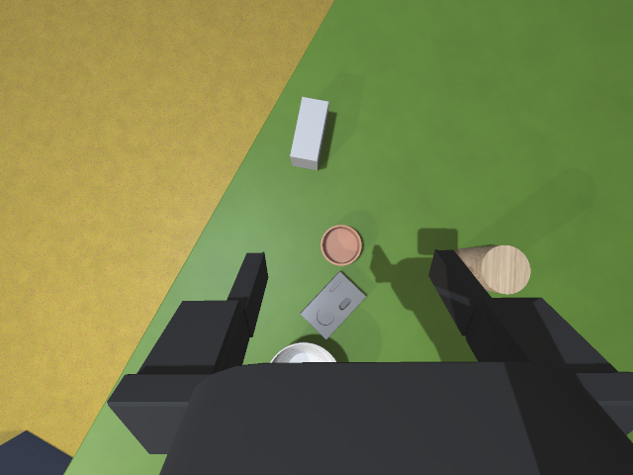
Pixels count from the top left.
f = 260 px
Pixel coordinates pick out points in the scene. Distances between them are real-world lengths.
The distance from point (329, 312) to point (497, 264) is 194 millimetres.
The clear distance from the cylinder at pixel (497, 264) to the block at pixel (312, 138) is 211 millimetres.
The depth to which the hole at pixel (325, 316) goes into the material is 4 millimetres.
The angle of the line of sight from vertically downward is 5°.
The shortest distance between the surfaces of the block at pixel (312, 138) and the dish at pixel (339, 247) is 81 millimetres.
